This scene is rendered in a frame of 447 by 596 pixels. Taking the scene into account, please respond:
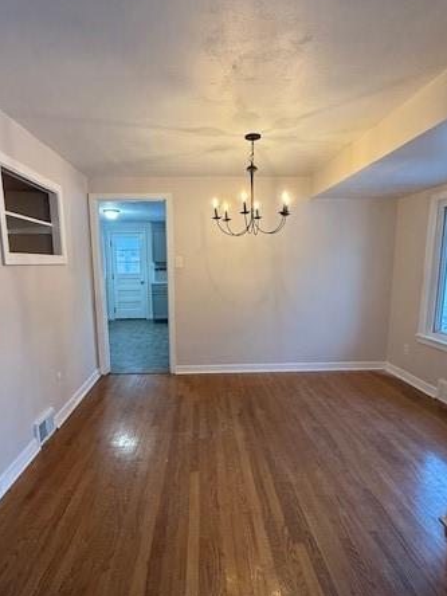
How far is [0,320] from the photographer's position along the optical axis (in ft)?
6.81

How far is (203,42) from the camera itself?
63.4 inches

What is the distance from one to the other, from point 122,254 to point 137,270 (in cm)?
47

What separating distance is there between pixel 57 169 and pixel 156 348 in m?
3.03

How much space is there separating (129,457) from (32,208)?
7.42 ft

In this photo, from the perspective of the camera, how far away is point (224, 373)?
4.27m

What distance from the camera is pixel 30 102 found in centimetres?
213

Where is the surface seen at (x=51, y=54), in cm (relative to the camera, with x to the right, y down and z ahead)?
(-79, -111, 166)

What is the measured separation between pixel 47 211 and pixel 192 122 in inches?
62.3

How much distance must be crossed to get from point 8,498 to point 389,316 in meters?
4.20

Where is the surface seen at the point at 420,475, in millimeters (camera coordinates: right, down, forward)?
(1263, 1153, 2207)

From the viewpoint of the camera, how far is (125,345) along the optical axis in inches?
220

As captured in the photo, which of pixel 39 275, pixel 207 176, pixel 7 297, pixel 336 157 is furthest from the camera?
pixel 207 176

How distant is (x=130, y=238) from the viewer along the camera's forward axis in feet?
25.6

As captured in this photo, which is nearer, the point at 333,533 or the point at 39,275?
the point at 333,533

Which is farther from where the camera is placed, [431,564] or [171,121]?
[171,121]

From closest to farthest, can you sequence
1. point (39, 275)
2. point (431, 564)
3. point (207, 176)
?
point (431, 564) → point (39, 275) → point (207, 176)

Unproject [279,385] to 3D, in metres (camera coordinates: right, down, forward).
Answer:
(0.62, 0.99, 3.83)

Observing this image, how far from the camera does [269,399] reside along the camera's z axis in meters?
3.44

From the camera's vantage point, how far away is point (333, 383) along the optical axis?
12.8ft

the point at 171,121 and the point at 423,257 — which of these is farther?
the point at 423,257

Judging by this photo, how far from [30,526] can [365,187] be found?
381 cm

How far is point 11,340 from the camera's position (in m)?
2.20
